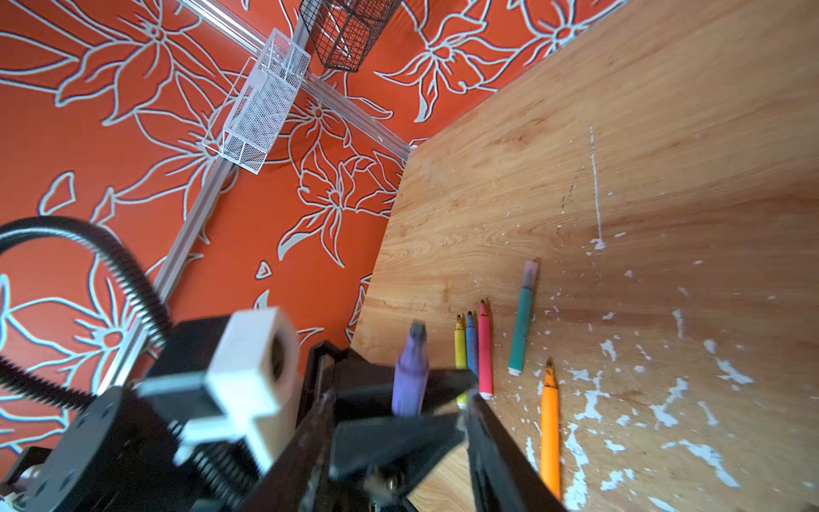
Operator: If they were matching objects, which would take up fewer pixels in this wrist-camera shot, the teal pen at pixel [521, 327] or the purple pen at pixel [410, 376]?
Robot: the teal pen
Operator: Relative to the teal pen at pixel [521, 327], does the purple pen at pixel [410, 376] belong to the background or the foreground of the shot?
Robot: the foreground
